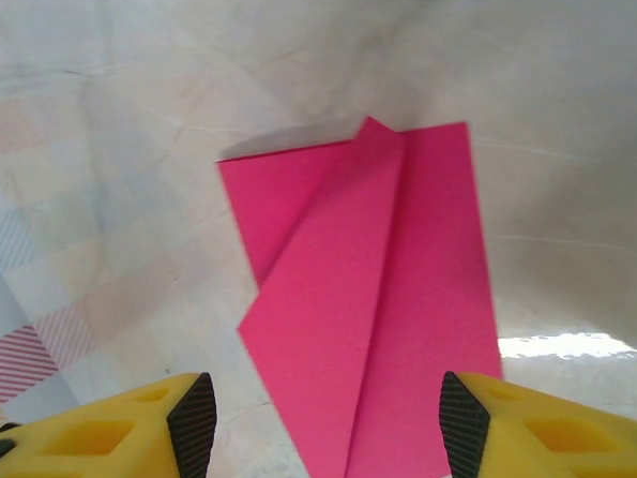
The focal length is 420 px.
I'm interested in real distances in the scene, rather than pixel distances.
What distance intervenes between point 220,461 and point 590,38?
0.325 metres

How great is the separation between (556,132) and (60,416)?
0.345 feet

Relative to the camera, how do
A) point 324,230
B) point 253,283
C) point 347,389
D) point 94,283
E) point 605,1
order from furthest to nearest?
1. point 94,283
2. point 253,283
3. point 347,389
4. point 324,230
5. point 605,1

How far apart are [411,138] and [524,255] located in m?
0.038

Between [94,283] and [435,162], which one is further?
[94,283]

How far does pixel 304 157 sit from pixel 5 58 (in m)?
0.237

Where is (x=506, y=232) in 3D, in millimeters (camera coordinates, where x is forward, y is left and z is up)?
(98, -44, 2)

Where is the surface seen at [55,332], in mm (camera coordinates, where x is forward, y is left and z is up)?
(509, 320, -114)

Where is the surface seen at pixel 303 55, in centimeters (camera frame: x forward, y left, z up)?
(11.4, 0.4, 5.0)

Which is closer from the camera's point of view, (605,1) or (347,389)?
(605,1)

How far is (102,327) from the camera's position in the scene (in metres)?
0.361

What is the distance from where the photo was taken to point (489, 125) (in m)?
0.091

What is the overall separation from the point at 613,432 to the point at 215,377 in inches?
8.51

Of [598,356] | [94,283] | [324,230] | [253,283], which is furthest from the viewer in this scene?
[94,283]

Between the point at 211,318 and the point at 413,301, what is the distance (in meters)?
0.127

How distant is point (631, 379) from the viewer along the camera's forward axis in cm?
9.4

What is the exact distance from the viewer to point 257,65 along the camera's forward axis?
4.96 inches

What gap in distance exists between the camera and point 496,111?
0.291ft

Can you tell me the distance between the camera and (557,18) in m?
0.075

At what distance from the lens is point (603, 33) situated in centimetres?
7.2

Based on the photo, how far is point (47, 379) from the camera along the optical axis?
2.117 feet

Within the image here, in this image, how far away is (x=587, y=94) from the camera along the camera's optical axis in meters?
0.077
